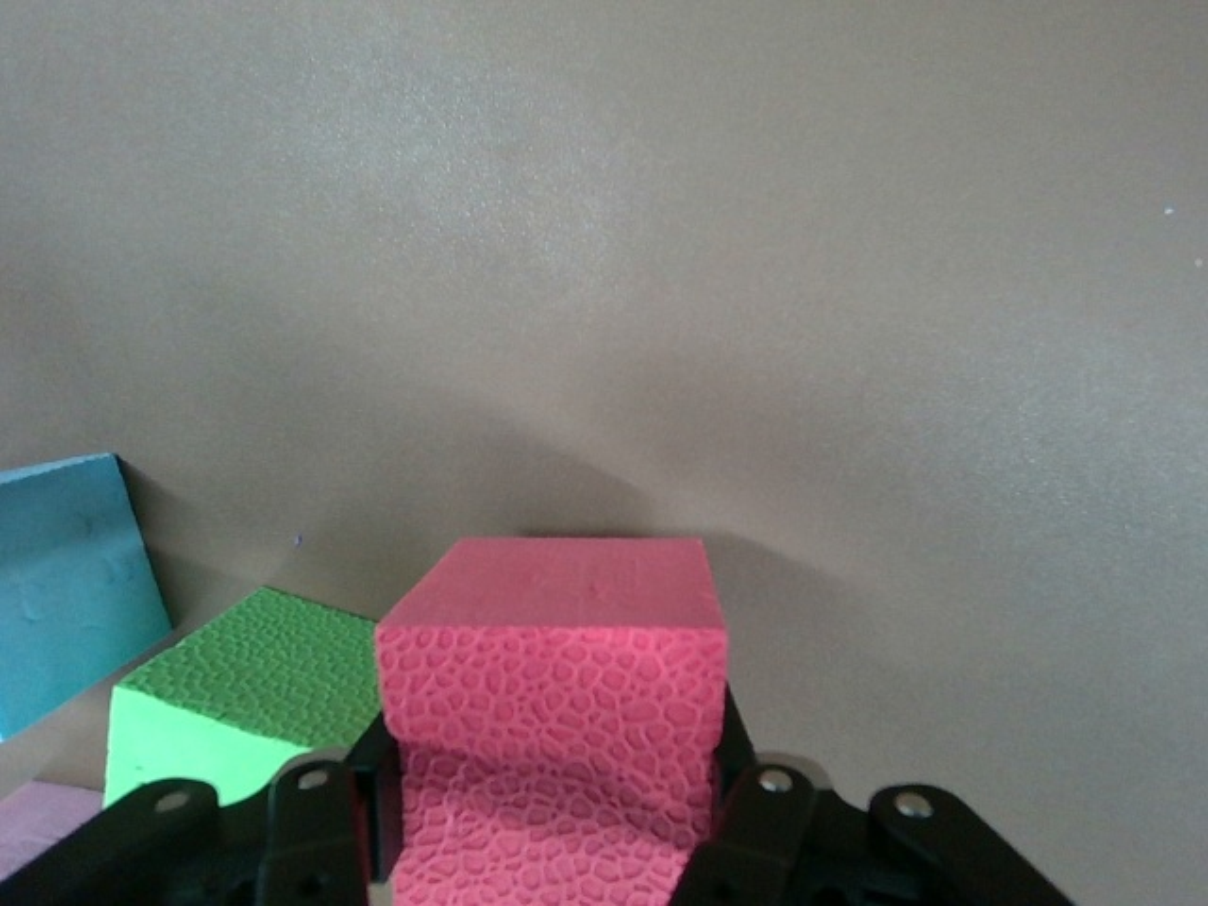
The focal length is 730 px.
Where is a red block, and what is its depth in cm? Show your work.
Pixel: (552, 669)
Endpoints: (387, 720), (719, 722)
Span in pixels = √((719 − 387)² + (722 − 720)²) = 332 px
Actual span ≈ 5.9 cm
Distance from the camera = focal length × actual span ÷ span in pixels = 730 × 5.9 ÷ 332 = 13.0 cm
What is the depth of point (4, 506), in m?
0.182
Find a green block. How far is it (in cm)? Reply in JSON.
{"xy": [270, 684], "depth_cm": 18.3}
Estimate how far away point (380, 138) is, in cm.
18.9
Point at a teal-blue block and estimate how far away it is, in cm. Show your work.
Pixel: (82, 608)
Endpoints: (84, 457), (84, 687)
Span in pixels = 687 − 457 = 230 px
Actual span ≈ 6.4 cm
Distance from the camera = focal length × actual span ÷ span in pixels = 730 × 6.4 ÷ 230 = 20.3 cm
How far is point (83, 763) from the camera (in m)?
0.244
